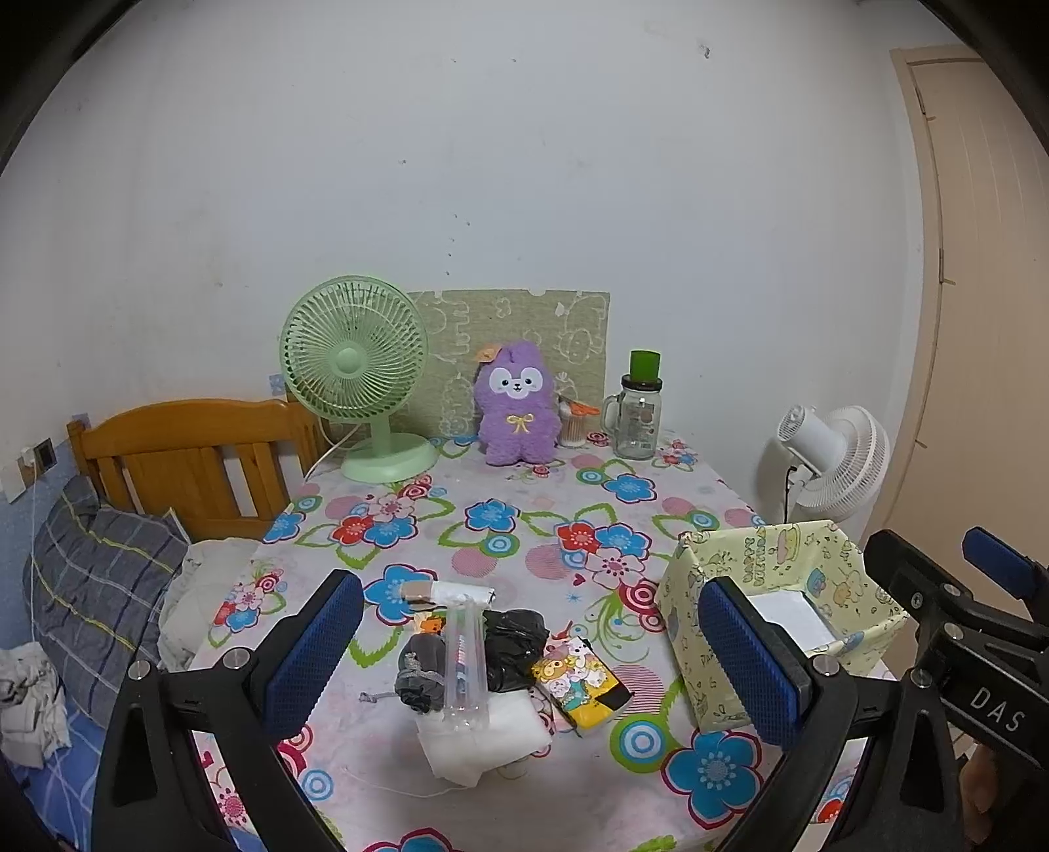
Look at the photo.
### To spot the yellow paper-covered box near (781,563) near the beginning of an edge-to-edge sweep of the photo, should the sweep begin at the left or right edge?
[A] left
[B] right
B

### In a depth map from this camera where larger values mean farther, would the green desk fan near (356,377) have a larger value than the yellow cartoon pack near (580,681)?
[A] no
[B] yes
B

